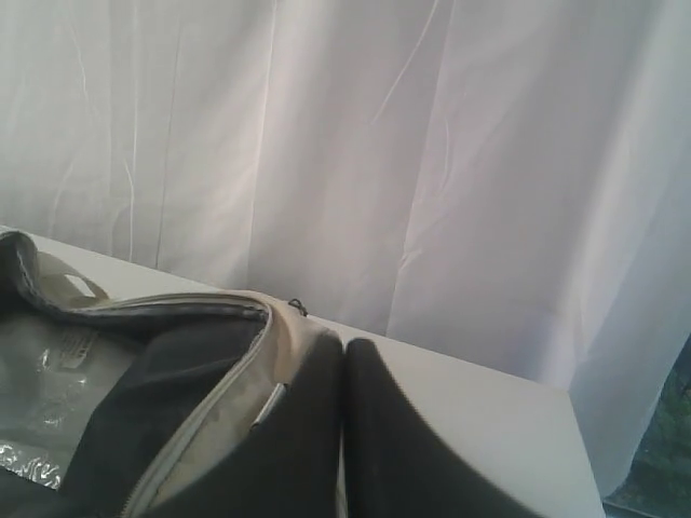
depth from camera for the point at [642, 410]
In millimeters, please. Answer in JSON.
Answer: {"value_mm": 728}
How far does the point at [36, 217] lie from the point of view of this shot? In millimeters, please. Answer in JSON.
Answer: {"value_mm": 862}
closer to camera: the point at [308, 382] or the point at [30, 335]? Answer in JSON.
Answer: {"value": "point at [308, 382]"}
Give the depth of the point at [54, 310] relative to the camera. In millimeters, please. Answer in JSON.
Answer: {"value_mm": 492}
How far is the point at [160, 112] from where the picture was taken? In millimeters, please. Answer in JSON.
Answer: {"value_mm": 752}
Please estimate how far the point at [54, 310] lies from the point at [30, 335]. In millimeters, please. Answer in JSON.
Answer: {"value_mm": 29}
